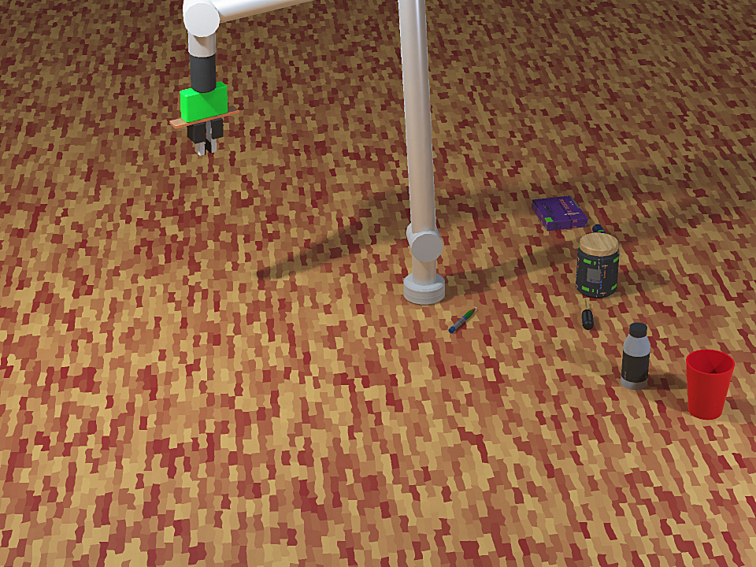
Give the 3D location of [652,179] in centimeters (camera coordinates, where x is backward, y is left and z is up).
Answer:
(-344.8, -60.2, 22.9)

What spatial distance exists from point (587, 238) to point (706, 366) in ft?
1.411

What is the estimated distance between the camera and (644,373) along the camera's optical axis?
270.3cm

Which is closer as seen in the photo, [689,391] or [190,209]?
[689,391]

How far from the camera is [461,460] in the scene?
2.540 m

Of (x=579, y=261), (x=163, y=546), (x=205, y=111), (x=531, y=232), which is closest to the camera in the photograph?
(x=163, y=546)

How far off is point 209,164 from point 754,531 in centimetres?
163.5

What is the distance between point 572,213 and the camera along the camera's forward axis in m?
3.259

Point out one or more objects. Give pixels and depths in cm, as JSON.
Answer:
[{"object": "box", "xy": [559, 213], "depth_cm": 326.3}, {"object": "bottle", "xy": [635, 357], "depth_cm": 268.3}]

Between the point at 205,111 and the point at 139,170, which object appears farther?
the point at 139,170

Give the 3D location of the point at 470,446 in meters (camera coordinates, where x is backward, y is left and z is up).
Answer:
(-2.572, -0.152, -0.268)

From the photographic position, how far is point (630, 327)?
8.786 ft

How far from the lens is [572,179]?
3.449m

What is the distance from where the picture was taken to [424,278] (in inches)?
116.69

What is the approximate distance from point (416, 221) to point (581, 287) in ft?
1.146

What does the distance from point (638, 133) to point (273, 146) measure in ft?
2.786

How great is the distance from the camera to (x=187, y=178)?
347.8 centimetres

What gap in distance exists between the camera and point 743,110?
12.382 ft
